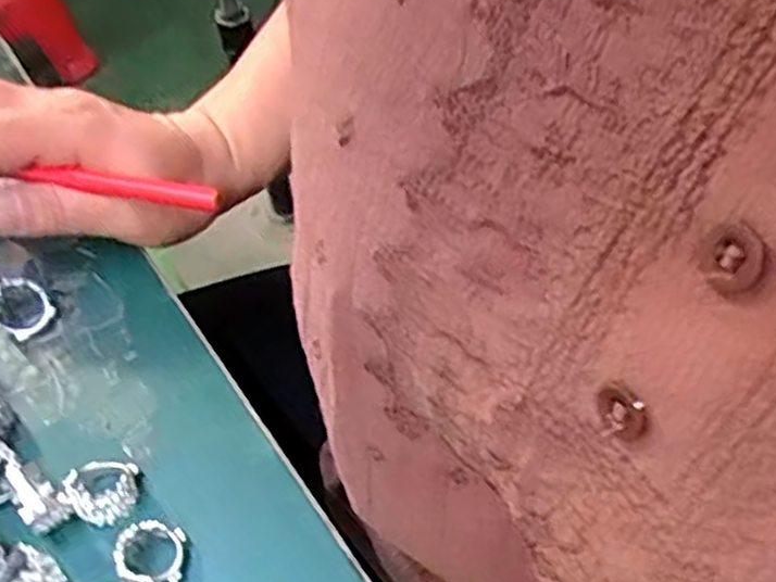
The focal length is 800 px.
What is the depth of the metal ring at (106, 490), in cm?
28.1
